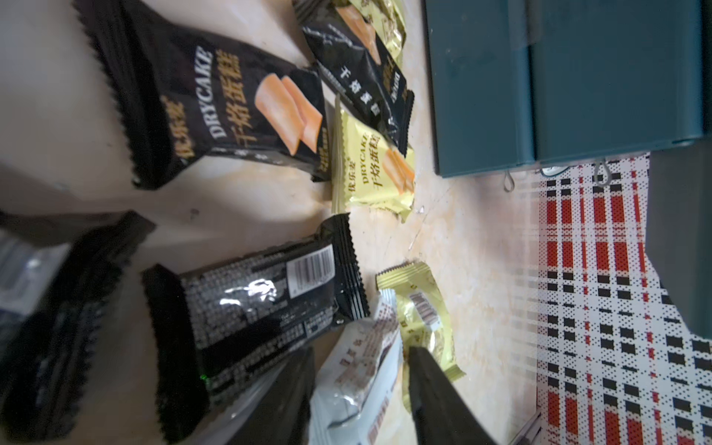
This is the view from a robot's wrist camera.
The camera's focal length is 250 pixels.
the white packet at (x=369, y=340) axial distance ahead of gripper: 2 cm.
the yellow packet at (x=424, y=317) left-right relation to gripper: Right.
fingers to the yellow packet at (x=424, y=317) forward along the approach axis: 6 cm.
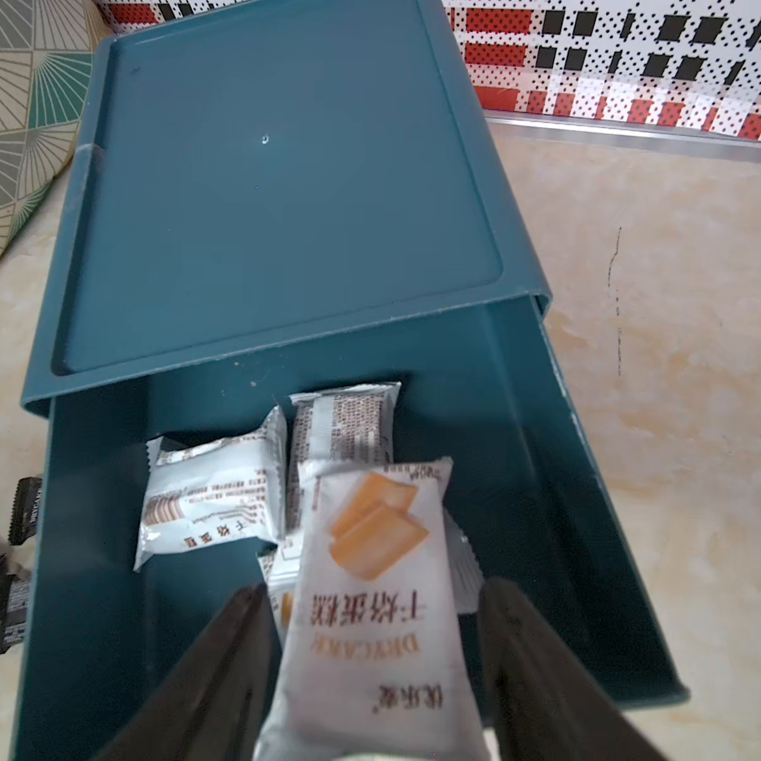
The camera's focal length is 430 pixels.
the white packet at (x=214, y=493) axial distance ahead of gripper: 7 cm.
the bottom drawer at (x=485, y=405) left-right relation to gripper: Right.
fingers to the bottom drawer forward along the approach axis: 11 cm.
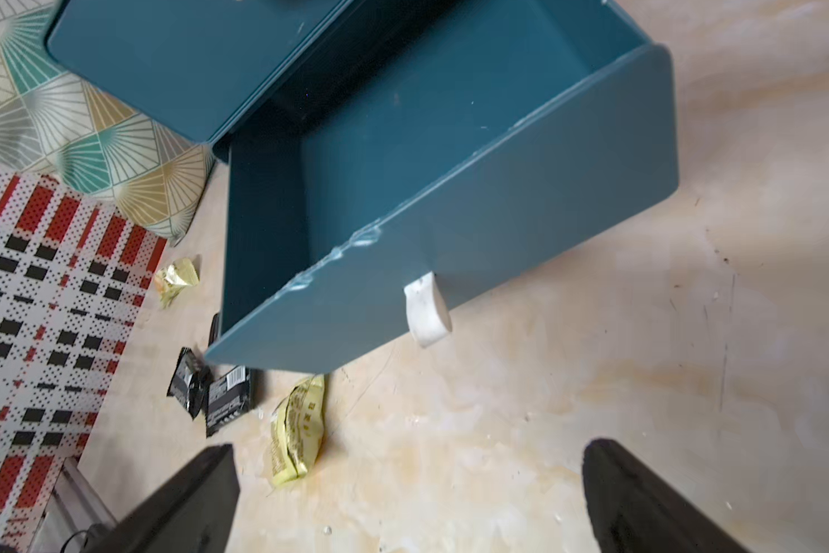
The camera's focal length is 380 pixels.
the yellow packet at (x=299, y=412) axial distance ahead of gripper: 14 cm.
the yellow packet at (x=299, y=412) left-right relation to gripper: Left.
fingers to the bottom drawer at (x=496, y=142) forward along the approach axis: 4 cm.
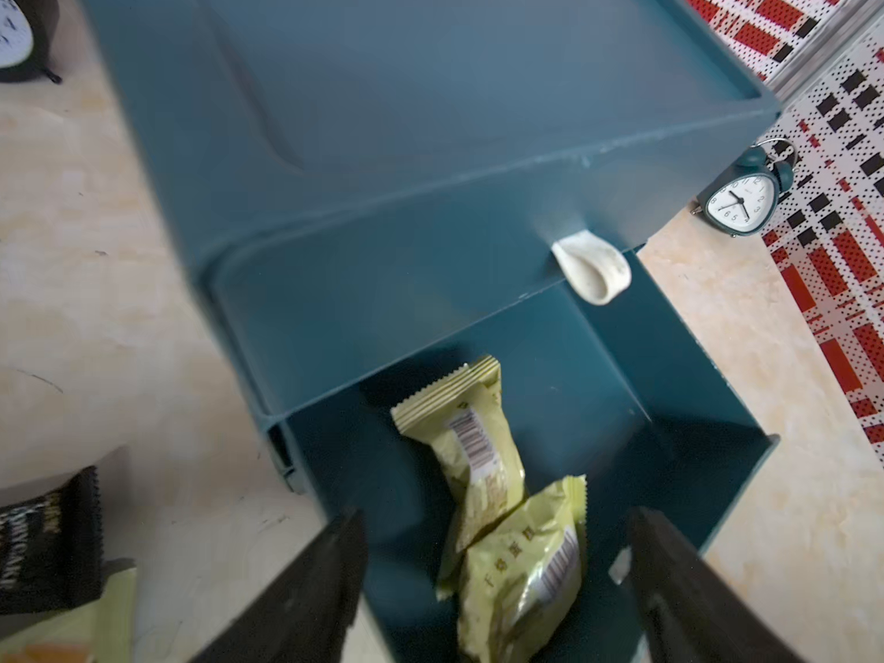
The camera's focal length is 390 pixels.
the dark wrapper axial distance ahead of gripper: 4 cm.
the yellow cookie packet at (x=524, y=565) left-right relation to gripper: Right.
fingers to the yellow cookie packet at (x=524, y=565) forward along the approach axis: 3 cm.
